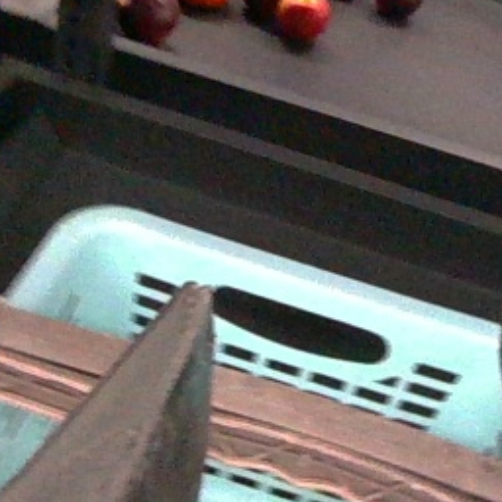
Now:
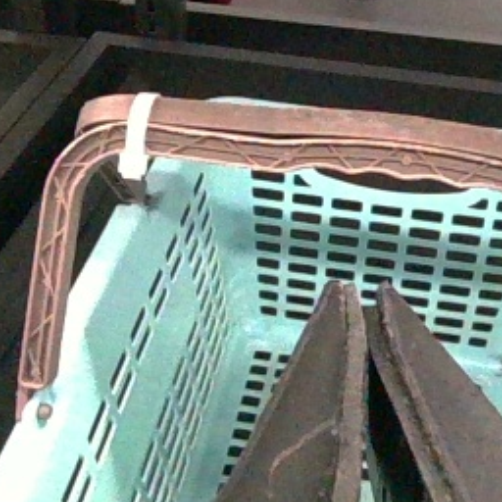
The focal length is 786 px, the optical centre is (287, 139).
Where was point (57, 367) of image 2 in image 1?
out of view
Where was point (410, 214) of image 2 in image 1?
[309, 376]
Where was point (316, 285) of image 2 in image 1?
hidden
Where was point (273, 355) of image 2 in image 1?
hidden
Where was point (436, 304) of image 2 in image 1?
hidden
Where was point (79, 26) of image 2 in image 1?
out of view
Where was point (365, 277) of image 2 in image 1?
hidden
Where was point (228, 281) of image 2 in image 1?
hidden
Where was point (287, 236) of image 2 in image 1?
hidden
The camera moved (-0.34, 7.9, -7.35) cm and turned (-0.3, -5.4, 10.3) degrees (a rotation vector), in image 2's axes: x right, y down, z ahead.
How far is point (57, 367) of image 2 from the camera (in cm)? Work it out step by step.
Same point in image 1: out of view, so can't triangulate
Depth ~ 32.4 cm
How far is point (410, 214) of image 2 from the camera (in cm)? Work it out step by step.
Same point in image 1: (309, 376)
Lens distortion: small
Corrected for the turn = (309, 376) rotated by (0.3, 5.4, -10.3) degrees = (425, 359)
Shift in y = 359 - 214 = 145 px
Pixels from centre = 359 - 139 = 220 px
Depth = (focal length * move down - pixels from centre * move ahead) / shift = (786 * 7.9 - 220 * (-7.35)) / 145 = (6209.4 - (-1617)) / 145 = 7826.4 / 145 = 54.0 cm
